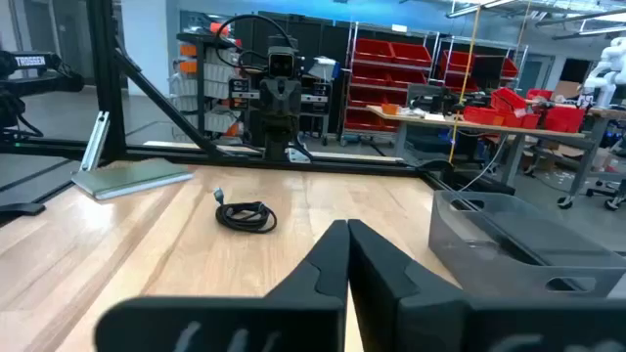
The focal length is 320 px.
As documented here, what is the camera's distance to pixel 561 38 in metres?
4.97

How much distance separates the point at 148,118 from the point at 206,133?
103.74 inches

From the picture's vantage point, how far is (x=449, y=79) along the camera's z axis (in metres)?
4.76

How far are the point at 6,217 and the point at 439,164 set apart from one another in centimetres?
83.2

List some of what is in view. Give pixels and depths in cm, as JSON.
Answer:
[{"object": "arm housing", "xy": [31, 60], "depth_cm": 55.0}]

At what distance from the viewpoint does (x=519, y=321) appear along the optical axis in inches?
1.37

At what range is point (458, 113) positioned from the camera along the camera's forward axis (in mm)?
2782

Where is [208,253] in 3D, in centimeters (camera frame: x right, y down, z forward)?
(-13.6, 9.8, 40.7)

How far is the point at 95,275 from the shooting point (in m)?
0.35

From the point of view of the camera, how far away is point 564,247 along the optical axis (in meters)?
0.39

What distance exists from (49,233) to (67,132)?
4.11 meters

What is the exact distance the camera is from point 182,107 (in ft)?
8.79

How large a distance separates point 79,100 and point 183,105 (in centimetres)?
401.5

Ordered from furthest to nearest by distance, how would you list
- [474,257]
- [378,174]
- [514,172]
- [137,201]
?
[514,172]
[378,174]
[137,201]
[474,257]

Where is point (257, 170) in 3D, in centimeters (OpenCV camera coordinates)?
(-13.0, -1.7, 73.4)

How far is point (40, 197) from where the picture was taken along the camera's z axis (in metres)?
0.50

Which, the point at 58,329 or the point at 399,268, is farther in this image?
the point at 58,329

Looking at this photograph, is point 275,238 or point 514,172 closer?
point 275,238
